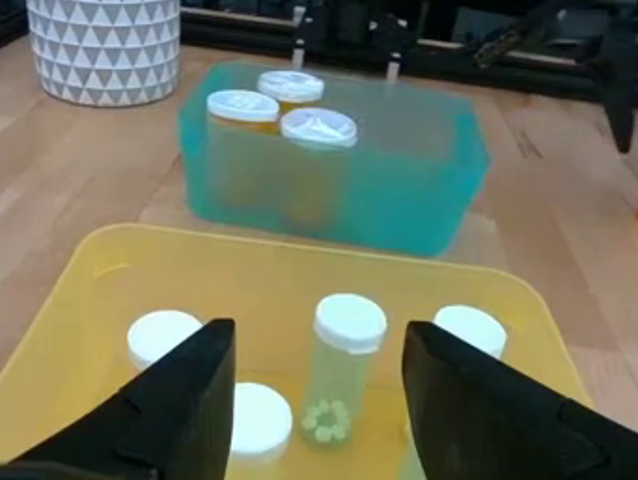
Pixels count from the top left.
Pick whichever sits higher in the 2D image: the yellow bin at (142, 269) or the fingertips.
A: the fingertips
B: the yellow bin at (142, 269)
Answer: B: the yellow bin at (142, 269)
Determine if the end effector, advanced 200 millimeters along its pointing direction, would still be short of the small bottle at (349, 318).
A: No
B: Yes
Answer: A: No
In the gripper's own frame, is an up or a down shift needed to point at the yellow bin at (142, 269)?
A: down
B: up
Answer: A: down
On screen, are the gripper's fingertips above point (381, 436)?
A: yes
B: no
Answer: A: yes
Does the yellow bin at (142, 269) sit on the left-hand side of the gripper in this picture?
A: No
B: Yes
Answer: B: Yes
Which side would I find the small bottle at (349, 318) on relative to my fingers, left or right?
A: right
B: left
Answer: A: right
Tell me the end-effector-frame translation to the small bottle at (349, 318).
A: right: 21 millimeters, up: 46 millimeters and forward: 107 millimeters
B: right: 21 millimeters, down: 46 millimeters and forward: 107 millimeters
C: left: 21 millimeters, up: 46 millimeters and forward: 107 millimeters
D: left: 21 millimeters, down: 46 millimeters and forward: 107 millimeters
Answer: B: right: 21 millimeters, down: 46 millimeters and forward: 107 millimeters
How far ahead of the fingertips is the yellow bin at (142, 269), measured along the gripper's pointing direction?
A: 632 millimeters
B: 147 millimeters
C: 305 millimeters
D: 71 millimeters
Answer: B: 147 millimeters
